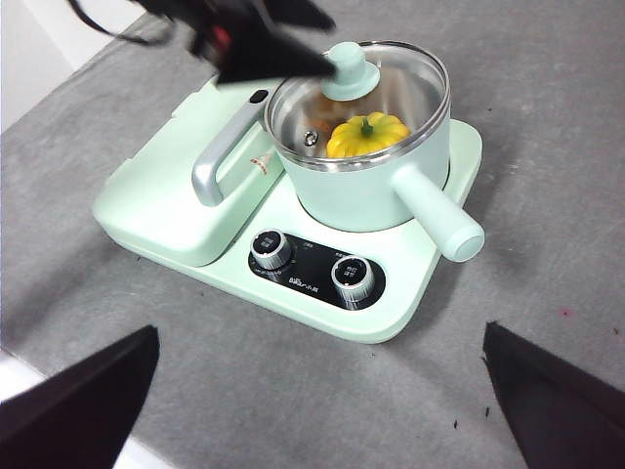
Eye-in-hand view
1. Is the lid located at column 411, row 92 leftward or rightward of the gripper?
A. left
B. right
B.
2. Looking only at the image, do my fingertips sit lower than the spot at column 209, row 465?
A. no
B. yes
A.
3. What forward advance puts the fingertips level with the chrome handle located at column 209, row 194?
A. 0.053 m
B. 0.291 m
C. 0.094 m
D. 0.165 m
B.
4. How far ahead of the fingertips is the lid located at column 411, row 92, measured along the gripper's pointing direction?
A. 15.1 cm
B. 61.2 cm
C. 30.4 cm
C.
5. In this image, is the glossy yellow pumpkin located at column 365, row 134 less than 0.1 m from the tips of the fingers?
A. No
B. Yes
A.
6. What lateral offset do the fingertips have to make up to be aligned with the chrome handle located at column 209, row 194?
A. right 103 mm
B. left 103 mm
B.
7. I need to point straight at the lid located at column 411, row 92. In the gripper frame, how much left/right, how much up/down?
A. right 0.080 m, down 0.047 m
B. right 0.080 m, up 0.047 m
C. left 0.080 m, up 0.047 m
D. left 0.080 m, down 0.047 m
B.
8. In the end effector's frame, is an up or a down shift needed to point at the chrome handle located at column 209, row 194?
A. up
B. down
B.
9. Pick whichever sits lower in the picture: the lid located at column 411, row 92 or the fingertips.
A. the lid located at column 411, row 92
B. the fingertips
B.
